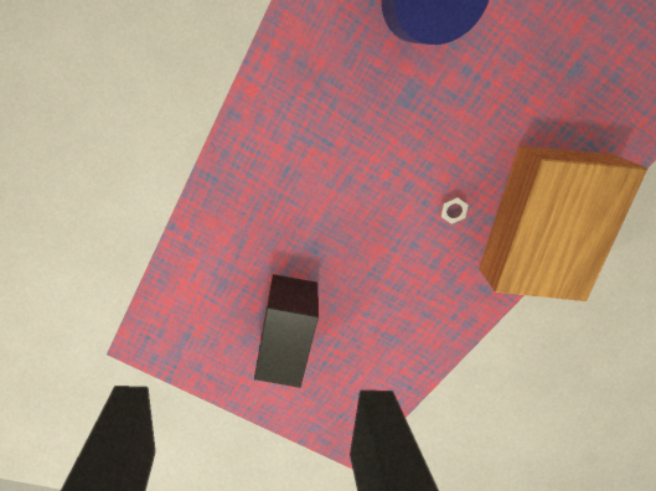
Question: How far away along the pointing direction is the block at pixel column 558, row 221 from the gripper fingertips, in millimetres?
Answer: Roughly 145 millimetres

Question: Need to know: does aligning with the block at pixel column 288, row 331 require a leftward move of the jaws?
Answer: No

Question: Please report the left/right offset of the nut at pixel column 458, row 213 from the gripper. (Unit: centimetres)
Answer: Right 11 centimetres

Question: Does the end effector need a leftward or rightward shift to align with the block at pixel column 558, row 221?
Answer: Right

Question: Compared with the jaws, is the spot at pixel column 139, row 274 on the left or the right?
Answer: Left

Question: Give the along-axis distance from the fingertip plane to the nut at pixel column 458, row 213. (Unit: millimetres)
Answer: Roughly 175 millimetres

